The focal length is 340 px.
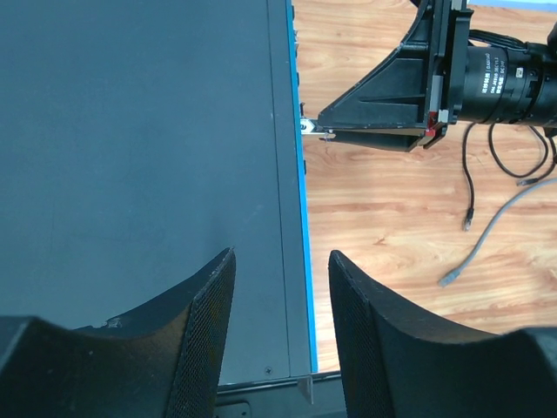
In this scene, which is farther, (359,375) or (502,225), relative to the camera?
(502,225)

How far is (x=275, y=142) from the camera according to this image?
0.257 metres

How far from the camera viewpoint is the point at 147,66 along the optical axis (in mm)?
249

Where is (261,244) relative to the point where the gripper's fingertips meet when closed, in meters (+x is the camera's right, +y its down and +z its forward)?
(-0.015, 0.003, 0.091)

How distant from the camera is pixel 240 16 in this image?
0.888ft

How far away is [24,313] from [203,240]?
0.115 meters

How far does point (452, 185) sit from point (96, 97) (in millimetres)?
608

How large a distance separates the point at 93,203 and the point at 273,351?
0.512 ft

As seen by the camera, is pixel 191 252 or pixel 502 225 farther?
pixel 502 225

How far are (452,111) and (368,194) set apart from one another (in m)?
0.371

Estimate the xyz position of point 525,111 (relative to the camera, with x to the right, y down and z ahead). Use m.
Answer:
(0.183, -0.076, 0.255)

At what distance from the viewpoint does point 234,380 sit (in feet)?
0.721

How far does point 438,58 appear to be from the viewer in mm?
242

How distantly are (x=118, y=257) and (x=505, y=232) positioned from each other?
68.3 cm

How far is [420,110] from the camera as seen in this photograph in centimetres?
25.1

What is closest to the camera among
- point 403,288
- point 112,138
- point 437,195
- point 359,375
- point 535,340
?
point 535,340

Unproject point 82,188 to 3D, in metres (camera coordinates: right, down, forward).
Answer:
(-0.135, -0.015, 0.225)

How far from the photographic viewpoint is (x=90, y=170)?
0.229 metres

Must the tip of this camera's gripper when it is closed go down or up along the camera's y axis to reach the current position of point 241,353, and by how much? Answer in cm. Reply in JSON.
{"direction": "down", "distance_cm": 7.3}

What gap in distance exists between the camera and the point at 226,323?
0.128 metres

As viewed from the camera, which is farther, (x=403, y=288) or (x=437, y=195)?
(x=437, y=195)

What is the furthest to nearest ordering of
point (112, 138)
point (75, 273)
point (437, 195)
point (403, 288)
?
point (437, 195) → point (403, 288) → point (112, 138) → point (75, 273)

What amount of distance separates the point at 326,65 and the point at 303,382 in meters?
0.566

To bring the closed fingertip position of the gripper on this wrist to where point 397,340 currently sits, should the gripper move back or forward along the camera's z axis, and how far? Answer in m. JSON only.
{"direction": "back", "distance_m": 0.086}

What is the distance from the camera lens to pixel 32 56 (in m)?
0.235

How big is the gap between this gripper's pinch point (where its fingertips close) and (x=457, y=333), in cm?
9.0

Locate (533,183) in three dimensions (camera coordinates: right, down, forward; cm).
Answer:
(50.3, -5.7, 67.8)
